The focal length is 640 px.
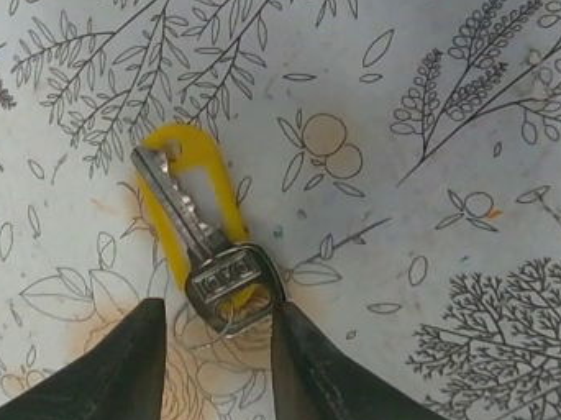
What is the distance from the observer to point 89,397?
85 mm

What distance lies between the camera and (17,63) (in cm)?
16.6

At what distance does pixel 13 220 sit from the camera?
7.03 inches

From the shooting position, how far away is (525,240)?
0.461 ft

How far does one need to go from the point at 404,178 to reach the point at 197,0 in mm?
62

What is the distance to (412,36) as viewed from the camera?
0.137 meters

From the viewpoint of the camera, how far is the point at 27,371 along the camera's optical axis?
191 millimetres

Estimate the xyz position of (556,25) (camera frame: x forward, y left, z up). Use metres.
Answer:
(0.130, -0.053, 0.035)

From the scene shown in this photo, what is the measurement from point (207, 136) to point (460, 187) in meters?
0.059

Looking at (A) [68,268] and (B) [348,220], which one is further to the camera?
(A) [68,268]

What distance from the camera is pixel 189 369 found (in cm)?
17.3

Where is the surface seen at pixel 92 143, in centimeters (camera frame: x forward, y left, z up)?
(16.5, 4.9, 1.7)

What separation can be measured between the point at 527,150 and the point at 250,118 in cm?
6.0

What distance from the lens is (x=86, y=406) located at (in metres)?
0.082

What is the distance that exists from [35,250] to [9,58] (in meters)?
0.053

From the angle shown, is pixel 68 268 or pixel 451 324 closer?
pixel 451 324

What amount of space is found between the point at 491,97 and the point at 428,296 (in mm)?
45

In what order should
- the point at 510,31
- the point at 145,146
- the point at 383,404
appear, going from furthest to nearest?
the point at 145,146 → the point at 510,31 → the point at 383,404

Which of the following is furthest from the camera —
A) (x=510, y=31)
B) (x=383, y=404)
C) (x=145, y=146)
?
(x=145, y=146)

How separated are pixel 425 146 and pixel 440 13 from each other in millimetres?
27

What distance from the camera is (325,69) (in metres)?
0.144

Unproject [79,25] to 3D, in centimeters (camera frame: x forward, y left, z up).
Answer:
(15.8, 5.0, 4.6)

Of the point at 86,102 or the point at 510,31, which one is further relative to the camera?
the point at 86,102
